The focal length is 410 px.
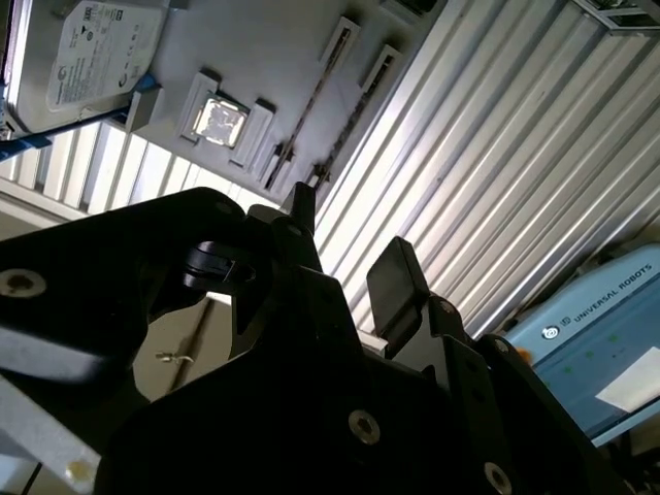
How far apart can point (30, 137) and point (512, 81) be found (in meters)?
0.335

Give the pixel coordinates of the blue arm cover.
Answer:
[598,331]

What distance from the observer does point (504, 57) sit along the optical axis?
31.7 cm

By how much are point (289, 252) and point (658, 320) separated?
0.455 m

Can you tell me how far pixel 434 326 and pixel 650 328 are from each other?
0.422 m

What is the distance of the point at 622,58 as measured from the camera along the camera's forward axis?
31.7 centimetres

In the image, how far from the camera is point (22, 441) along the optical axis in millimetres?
61

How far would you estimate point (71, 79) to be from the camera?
22.1 centimetres

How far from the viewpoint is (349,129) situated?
33.7 centimetres

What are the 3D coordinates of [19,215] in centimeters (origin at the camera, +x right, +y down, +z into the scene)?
(-29.3, -3.0, 38.1)

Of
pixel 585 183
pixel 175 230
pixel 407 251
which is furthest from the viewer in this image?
pixel 585 183

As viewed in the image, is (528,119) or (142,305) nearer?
(142,305)

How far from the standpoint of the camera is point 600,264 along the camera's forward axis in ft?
1.251

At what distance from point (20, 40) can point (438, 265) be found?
0.355m

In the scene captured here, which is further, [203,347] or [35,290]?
[203,347]

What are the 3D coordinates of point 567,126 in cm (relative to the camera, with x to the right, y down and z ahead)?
(20.2, -10.2, 34.2)

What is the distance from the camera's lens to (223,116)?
0.325m

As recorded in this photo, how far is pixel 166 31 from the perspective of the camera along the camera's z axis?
0.993ft
